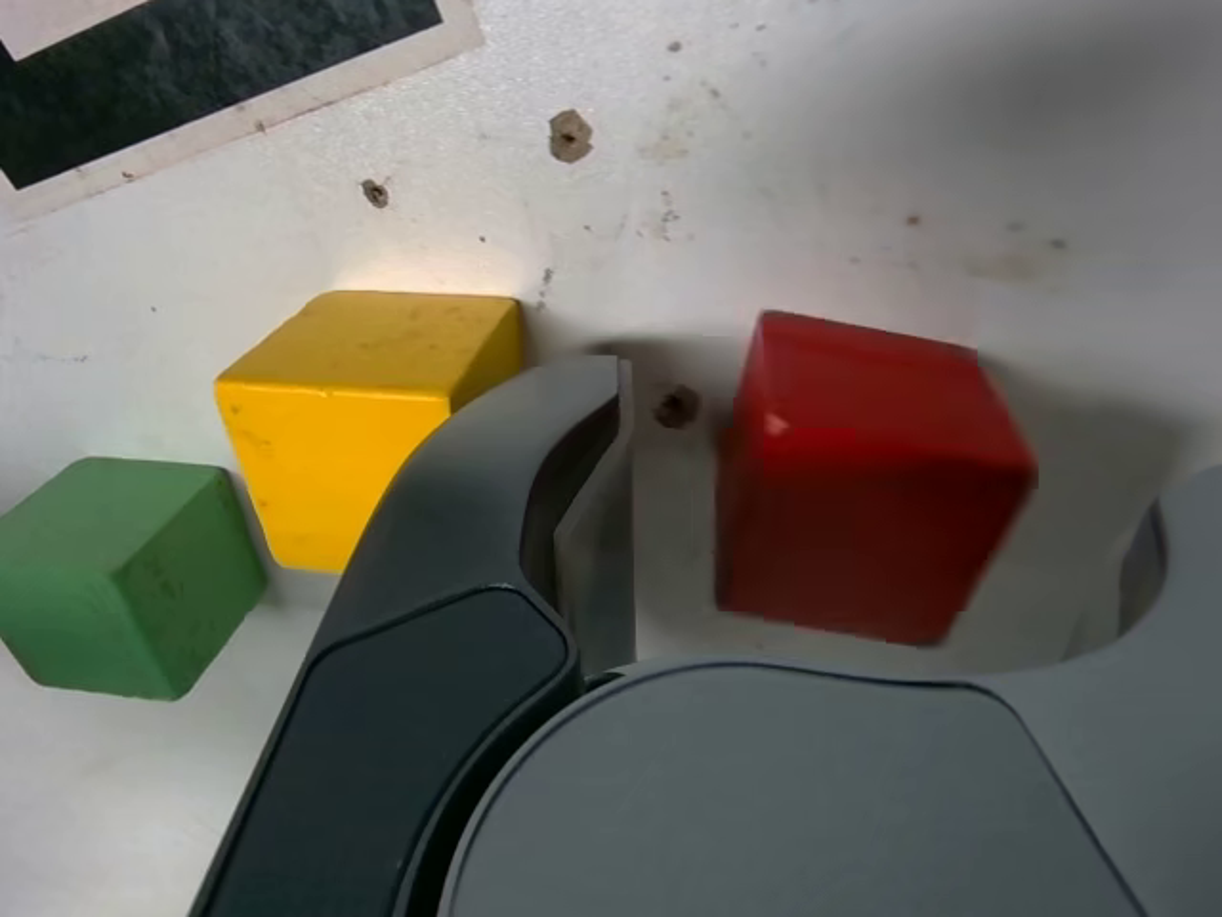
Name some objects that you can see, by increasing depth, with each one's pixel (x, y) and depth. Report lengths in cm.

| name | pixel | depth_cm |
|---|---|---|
| red cube | [869, 480] | 11.4 |
| yellow cube | [319, 417] | 12.7 |
| green cube | [125, 577] | 15.8 |

